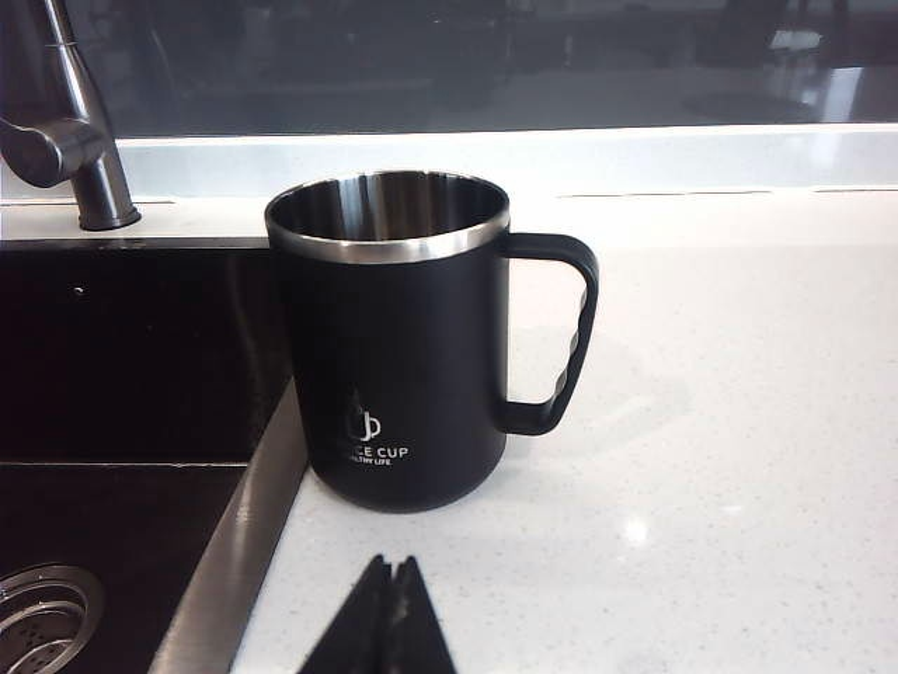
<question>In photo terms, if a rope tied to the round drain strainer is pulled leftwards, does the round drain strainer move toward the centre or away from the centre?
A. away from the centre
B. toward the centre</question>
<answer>A</answer>
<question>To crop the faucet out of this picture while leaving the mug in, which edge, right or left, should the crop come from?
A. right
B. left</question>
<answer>B</answer>
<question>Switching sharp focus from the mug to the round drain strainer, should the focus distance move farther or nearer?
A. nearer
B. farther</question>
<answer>B</answer>
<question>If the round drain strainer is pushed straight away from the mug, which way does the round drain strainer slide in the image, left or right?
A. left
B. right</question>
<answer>A</answer>
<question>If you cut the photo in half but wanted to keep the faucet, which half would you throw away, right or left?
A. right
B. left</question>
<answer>A</answer>
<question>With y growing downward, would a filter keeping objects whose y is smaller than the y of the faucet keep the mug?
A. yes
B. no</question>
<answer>B</answer>
